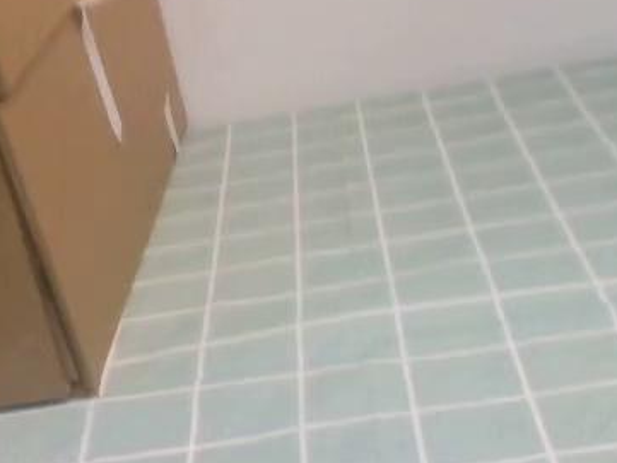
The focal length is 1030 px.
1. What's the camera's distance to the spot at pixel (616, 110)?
I'd say 69.9 cm.
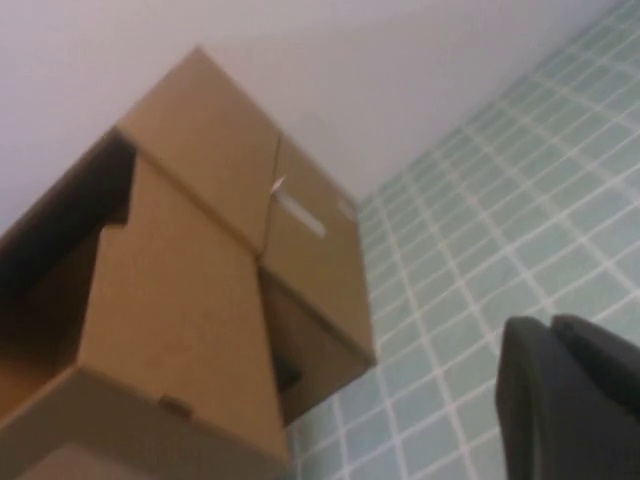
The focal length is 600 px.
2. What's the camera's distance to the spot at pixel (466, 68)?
I'd say 74.0 cm.
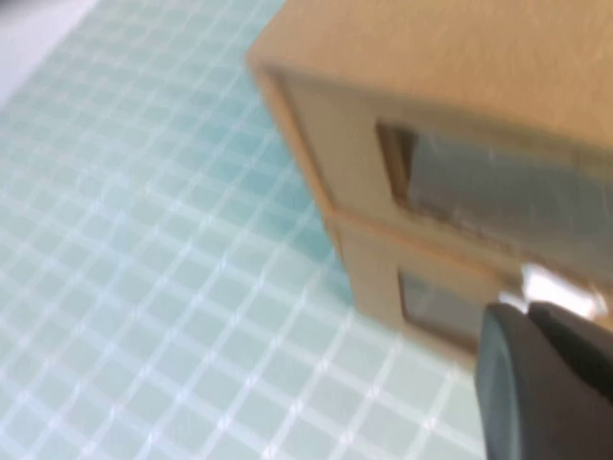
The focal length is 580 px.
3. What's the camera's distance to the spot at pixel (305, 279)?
I'd say 53.4 cm.
